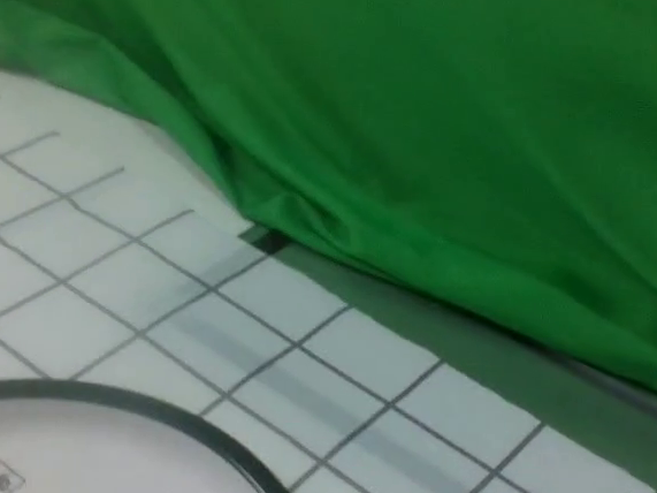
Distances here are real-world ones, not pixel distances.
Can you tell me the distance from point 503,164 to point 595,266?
5.6 cm

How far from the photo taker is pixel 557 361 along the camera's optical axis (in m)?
0.417

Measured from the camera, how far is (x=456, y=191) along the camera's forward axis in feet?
1.462

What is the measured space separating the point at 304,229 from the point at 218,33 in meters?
0.110

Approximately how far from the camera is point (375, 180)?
0.469m

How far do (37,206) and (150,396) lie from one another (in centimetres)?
15.6

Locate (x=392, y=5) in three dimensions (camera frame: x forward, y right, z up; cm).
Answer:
(43.3, 2.6, 9.8)

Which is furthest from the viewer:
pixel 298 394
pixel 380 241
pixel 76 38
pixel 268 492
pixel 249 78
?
pixel 76 38

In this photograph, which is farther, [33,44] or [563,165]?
[33,44]

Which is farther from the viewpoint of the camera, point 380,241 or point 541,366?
point 380,241

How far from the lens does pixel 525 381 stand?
406 millimetres

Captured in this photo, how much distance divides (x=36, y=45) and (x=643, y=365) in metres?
0.354

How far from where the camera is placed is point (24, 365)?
1.297 ft

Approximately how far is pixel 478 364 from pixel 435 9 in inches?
5.58

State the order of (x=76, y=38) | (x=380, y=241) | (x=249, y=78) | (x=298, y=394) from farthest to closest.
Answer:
1. (x=76, y=38)
2. (x=249, y=78)
3. (x=380, y=241)
4. (x=298, y=394)

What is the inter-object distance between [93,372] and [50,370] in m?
0.016

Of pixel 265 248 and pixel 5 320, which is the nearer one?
pixel 5 320

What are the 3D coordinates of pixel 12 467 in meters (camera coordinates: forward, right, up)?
(0.346, -0.105, -0.073)

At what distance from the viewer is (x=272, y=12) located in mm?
478

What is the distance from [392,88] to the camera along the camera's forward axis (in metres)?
0.448

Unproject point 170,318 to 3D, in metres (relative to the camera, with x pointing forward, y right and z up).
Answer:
(0.422, -0.064, -0.029)

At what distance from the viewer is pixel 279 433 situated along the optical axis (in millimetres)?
376

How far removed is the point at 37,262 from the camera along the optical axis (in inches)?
17.52
